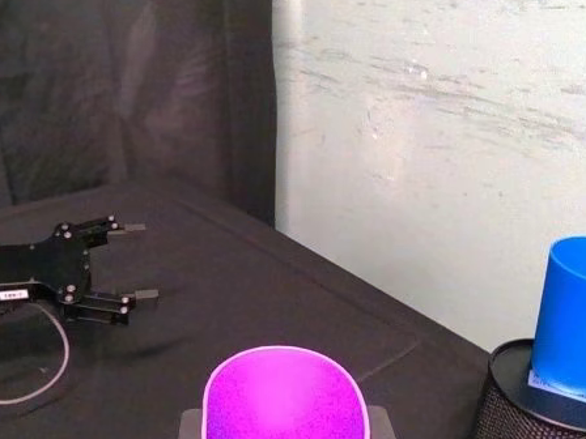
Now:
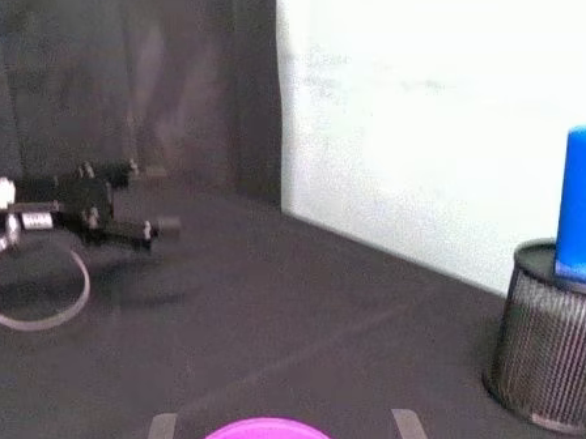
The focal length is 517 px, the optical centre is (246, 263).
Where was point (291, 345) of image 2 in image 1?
hidden
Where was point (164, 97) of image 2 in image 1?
[153, 97]
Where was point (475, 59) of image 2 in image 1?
[477, 72]
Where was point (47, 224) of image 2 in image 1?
[23, 296]
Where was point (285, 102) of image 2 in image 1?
[281, 91]
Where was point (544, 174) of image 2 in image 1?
[540, 199]
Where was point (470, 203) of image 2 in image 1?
[464, 217]
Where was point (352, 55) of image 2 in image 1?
[350, 51]
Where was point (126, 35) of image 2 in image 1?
[111, 36]
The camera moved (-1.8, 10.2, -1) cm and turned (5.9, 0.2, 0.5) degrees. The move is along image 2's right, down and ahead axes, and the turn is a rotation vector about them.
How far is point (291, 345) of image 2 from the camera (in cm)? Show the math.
Same point in image 1: hidden, so can't triangulate
Depth ~ 41.6 cm
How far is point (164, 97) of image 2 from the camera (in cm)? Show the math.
Same point in image 1: (153, 97)
Lens distortion: small
Corrected for the turn = (153, 97) rotated by (-5.9, -0.2, -0.5) degrees = (152, 155)
Parallax in y = 155 - 97 = 58 px
Pixels from centre = 155 - 263 = -108 px
Depth = (focal length * move down - pixels from centre * move ahead) / parallax = (517 * 10.2 - (-108) * (-1)) / 58 = (5273.4 - 108) / 58 = 5165.4 / 58 = 89.1 cm
